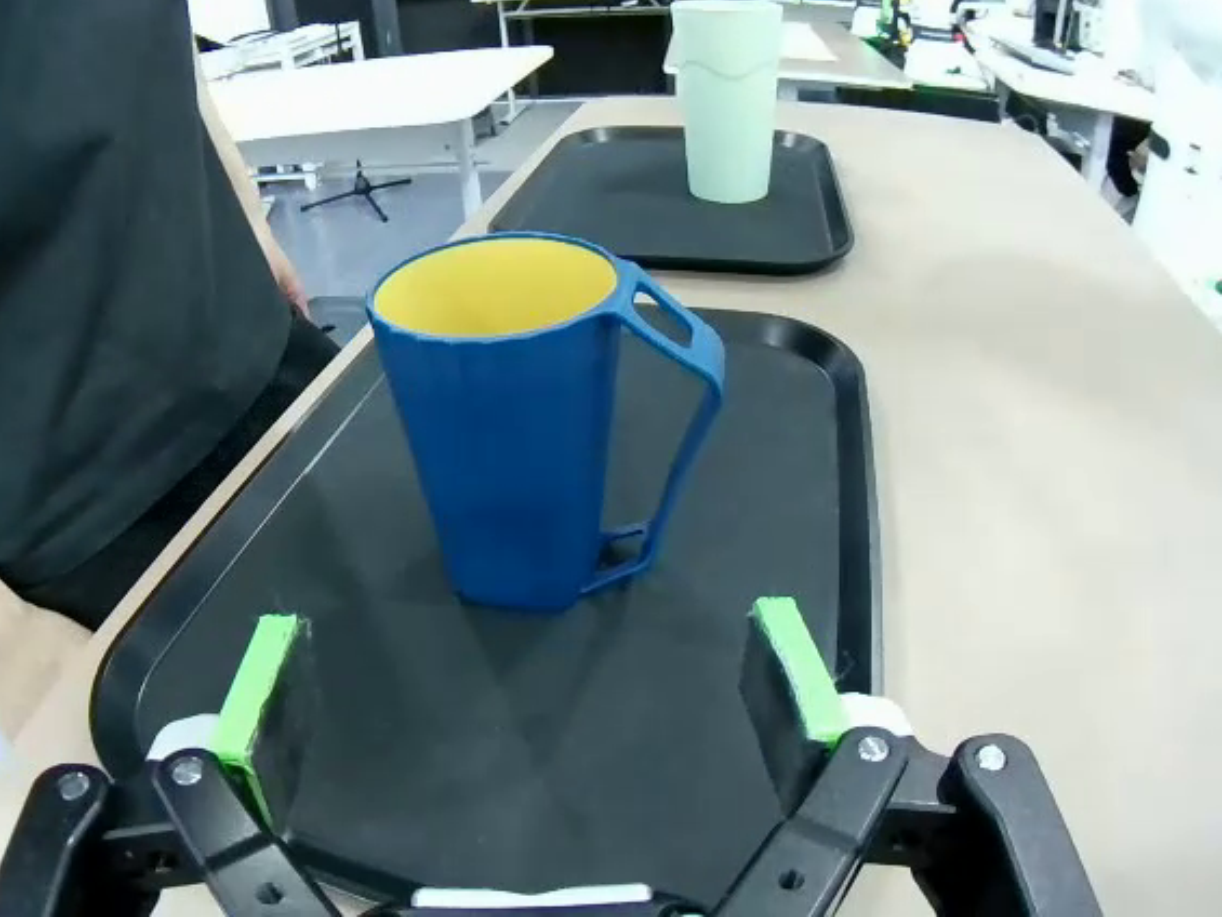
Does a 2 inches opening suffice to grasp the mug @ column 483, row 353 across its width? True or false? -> false
